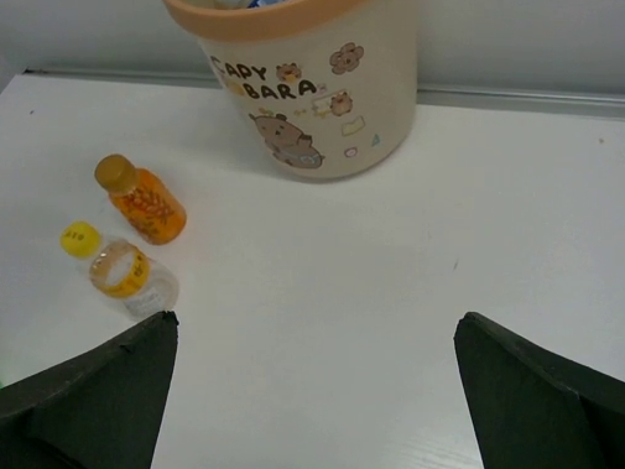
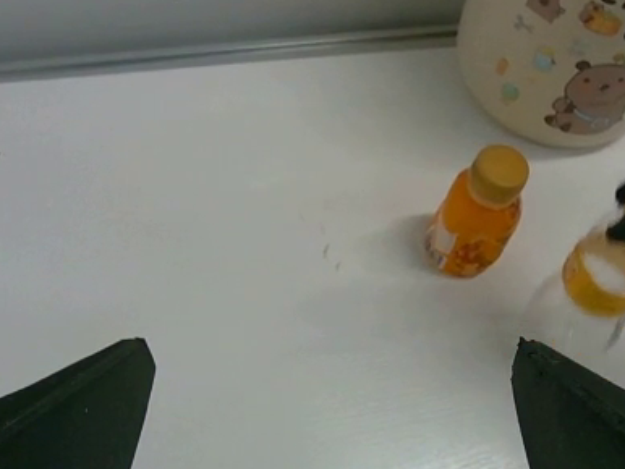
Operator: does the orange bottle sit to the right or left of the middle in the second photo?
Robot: Right.
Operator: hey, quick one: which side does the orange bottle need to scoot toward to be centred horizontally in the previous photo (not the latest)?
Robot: Right.
